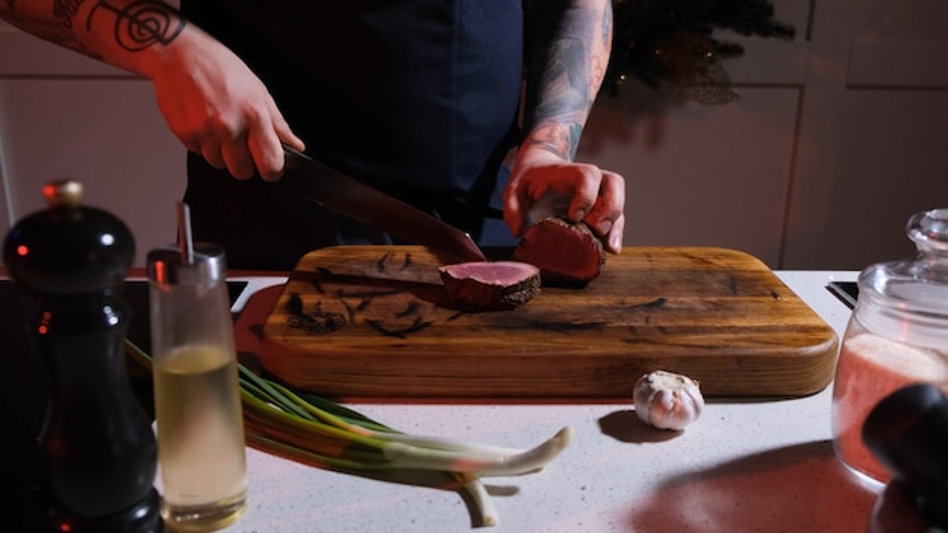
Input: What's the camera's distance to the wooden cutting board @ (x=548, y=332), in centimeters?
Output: Depth: 102.9 centimeters.
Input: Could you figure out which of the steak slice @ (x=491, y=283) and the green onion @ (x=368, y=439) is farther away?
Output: It would be the steak slice.
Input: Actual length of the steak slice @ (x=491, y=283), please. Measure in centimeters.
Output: Estimated 8.0 centimeters.
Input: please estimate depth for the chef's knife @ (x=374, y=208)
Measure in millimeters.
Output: It's 1165 millimeters away.
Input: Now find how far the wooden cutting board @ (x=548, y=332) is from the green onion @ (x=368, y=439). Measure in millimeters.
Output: About 210 millimeters.
